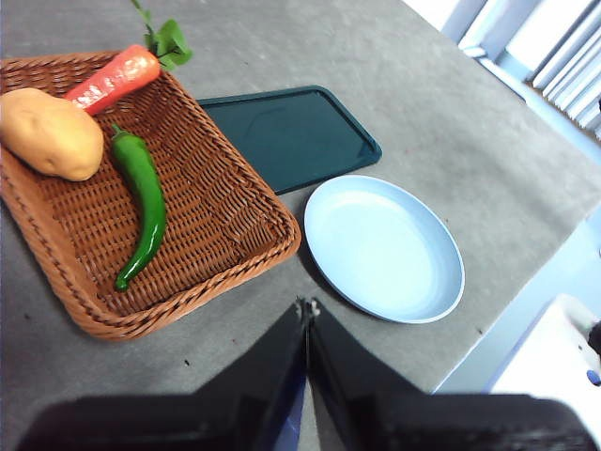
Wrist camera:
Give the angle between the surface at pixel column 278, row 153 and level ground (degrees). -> 0
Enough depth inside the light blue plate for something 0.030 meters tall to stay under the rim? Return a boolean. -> false
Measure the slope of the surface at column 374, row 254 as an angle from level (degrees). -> 0
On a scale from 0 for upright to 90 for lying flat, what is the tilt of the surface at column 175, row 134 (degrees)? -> 24
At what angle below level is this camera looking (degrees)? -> 47
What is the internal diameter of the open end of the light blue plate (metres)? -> 0.184
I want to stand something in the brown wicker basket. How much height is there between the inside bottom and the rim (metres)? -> 0.055
